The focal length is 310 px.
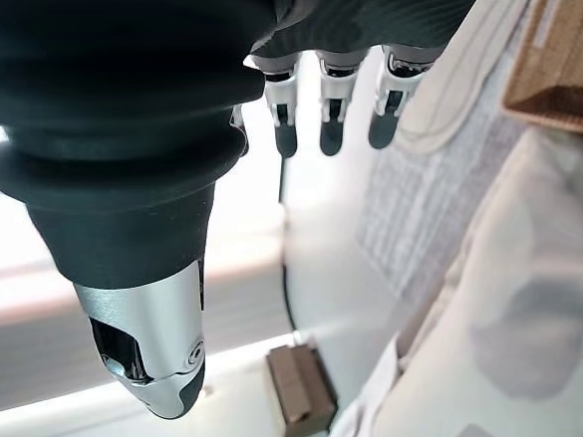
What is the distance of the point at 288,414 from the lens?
1.828 m

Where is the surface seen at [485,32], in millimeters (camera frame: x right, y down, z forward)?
(463, -443, 763)

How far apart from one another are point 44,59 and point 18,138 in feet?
0.042

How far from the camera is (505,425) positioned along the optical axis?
1.235 ft

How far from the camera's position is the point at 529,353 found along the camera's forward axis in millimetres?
367

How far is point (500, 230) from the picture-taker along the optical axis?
452 millimetres

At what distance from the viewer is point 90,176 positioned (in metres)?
0.047

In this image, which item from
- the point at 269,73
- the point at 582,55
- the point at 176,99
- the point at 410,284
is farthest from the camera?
the point at 410,284

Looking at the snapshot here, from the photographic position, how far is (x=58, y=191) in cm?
4.6

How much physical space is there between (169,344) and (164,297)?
12mm

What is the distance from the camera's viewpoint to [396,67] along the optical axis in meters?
0.142

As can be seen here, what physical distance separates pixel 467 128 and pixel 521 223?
50.5 cm

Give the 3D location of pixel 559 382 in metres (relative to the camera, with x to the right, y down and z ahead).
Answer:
(0.298, 0.183, 0.340)

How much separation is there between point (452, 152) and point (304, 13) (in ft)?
3.105

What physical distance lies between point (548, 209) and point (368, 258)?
1.002 metres

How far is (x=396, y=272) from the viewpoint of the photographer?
48.30 inches

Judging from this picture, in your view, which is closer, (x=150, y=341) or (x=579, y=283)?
(x=150, y=341)

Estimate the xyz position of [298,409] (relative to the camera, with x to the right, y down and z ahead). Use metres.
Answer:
(0.047, 1.153, 1.847)

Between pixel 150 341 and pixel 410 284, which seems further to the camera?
pixel 410 284

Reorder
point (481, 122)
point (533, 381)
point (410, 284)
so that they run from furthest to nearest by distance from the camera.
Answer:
point (410, 284), point (481, 122), point (533, 381)

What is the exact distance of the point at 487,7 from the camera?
75.0 cm

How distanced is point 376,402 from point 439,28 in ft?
2.992

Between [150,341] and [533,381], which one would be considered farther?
[533,381]
